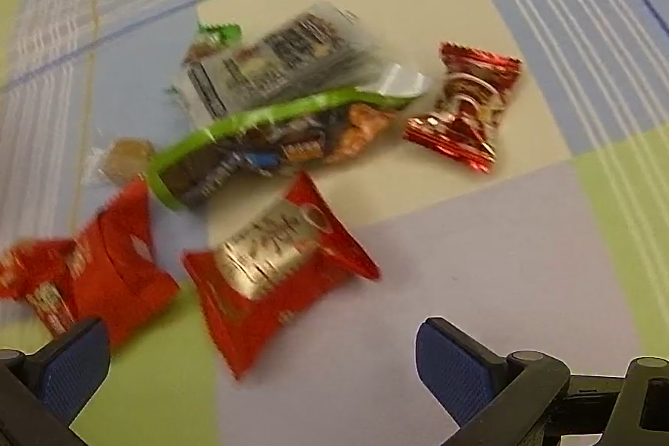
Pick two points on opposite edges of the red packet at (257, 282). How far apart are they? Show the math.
Real size ≈ 5.8 cm
Opposite edges: (205, 320), (340, 223)
Apparent size = √((340 - 205)² + (320 - 223)²) = 166 px
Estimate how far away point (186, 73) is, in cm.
24.8
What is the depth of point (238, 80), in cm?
23.4
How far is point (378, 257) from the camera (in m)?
0.201
